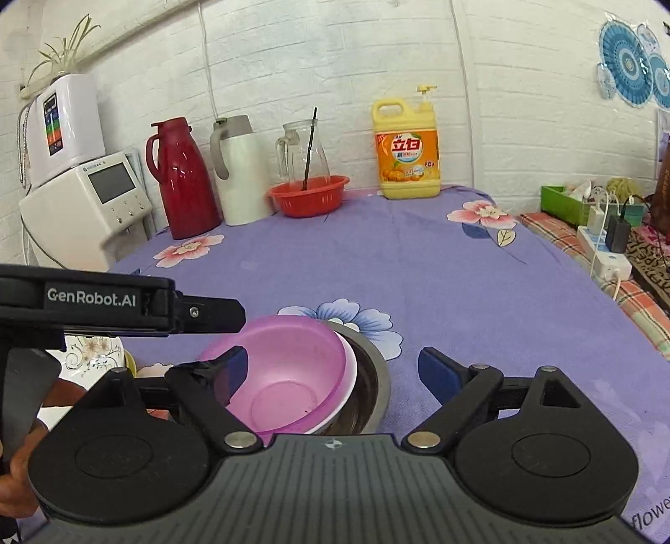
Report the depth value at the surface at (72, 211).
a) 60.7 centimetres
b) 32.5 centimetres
a
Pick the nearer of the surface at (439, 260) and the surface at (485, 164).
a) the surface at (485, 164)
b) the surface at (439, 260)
b
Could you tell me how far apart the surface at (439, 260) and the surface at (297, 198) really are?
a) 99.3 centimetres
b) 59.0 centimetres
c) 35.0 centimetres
c
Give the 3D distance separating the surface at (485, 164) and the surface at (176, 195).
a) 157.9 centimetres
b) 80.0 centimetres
b
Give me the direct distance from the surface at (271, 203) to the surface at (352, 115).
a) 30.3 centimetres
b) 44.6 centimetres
a
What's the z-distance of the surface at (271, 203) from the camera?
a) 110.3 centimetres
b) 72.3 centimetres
b
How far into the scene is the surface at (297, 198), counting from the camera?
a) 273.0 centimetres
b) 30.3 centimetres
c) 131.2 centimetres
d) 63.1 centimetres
d
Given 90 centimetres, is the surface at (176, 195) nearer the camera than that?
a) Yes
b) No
a
